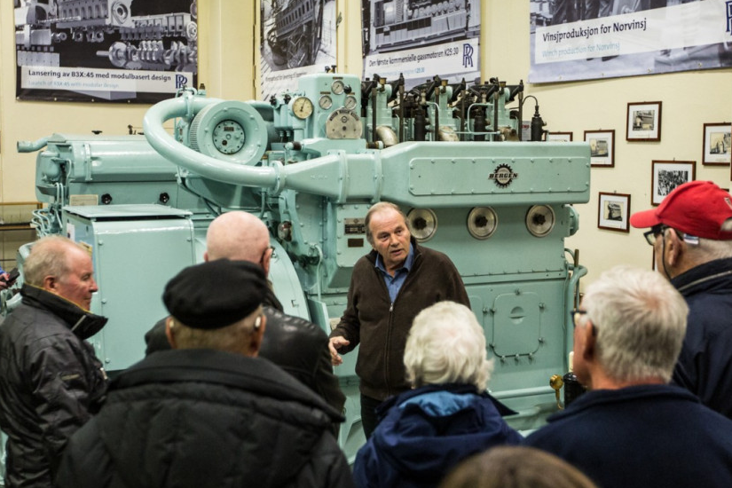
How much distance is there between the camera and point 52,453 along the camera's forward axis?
2403 millimetres

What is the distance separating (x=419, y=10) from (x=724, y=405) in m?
7.02

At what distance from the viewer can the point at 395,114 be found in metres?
5.02

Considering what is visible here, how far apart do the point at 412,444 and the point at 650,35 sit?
16.8 feet

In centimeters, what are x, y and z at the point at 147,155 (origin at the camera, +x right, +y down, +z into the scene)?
(-143, -58, 548)

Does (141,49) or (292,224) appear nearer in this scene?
(292,224)

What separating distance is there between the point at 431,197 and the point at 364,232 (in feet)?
1.27

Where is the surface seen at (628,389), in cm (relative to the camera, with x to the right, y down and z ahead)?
(47, 26, 153)

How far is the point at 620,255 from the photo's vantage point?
6587 millimetres

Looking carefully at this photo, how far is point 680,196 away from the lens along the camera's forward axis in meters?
2.30

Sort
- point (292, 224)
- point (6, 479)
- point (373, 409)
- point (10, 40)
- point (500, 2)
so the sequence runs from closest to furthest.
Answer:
point (6, 479) → point (373, 409) → point (292, 224) → point (500, 2) → point (10, 40)

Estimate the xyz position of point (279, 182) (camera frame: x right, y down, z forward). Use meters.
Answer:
(-0.43, -0.31, 4.21)

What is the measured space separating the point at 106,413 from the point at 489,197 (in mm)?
3071

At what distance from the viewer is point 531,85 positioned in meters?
7.27

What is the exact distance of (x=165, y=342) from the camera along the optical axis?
7.09 feet

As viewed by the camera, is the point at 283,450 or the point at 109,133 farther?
the point at 109,133

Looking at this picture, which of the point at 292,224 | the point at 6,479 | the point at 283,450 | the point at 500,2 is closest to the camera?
the point at 283,450

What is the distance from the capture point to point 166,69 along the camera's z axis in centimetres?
1186

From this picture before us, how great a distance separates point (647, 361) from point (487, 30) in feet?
21.8

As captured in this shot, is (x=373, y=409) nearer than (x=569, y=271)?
Yes

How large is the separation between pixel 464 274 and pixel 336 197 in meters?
0.81

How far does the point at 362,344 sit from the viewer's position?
365cm

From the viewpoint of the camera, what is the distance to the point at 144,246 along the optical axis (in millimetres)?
4085
